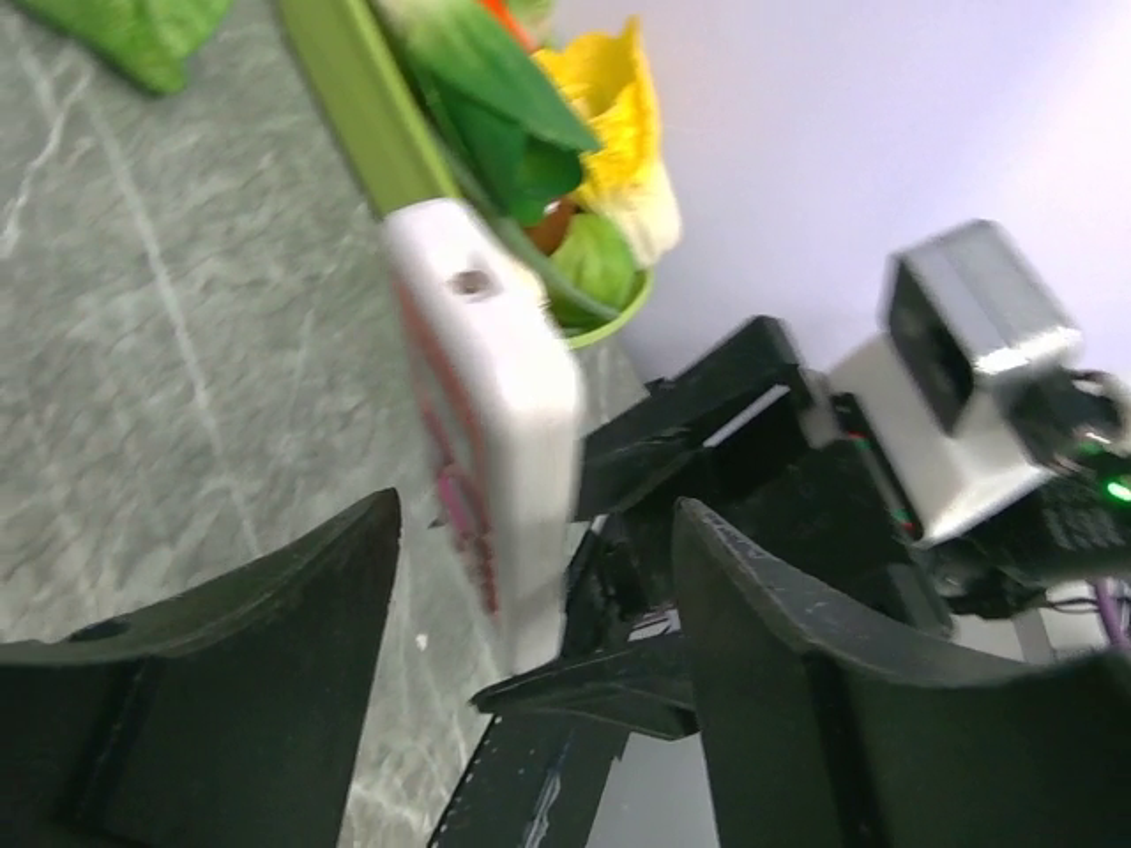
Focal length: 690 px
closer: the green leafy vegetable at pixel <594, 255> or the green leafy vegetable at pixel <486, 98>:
green leafy vegetable at pixel <486, 98>
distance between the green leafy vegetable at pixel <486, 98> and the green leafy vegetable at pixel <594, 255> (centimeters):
16
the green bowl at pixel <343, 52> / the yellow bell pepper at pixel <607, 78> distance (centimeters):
19
